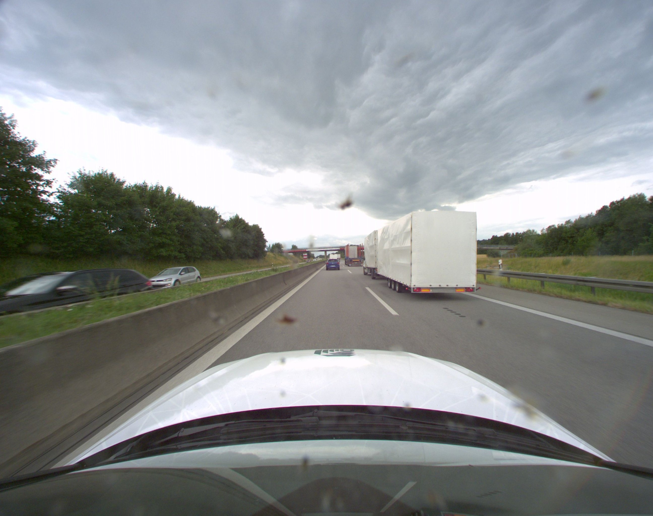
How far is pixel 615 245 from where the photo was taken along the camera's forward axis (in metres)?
54.9

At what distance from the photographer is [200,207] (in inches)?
1717

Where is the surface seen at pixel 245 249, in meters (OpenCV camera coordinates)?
(-20.94, -1.75, 59.64)

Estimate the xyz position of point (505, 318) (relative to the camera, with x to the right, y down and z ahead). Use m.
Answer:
(4.16, 1.45, 5.83)

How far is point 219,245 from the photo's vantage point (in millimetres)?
44372

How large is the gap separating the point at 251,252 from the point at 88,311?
61272 millimetres

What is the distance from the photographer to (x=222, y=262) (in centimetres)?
4738

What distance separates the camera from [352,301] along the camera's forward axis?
27.8ft

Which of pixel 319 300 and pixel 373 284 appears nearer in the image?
pixel 319 300

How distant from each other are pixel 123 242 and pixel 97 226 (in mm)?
3089

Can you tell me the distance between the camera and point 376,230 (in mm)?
14996

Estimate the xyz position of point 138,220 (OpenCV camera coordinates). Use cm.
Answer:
(-2176, -399, 2761)

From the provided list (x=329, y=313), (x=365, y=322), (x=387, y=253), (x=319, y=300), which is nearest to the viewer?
(x=365, y=322)

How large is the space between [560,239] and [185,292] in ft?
308

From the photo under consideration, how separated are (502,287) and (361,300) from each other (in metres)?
7.58

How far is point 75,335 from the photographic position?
249cm

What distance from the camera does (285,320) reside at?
6.08 metres

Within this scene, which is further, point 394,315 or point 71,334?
point 394,315

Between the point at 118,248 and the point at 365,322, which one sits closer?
the point at 365,322

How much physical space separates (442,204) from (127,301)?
7.90 metres

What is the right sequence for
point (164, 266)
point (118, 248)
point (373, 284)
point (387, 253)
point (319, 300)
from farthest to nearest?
point (164, 266) > point (118, 248) > point (373, 284) > point (387, 253) > point (319, 300)

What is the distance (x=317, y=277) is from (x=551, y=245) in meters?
84.3

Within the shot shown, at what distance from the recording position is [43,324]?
2.93 metres
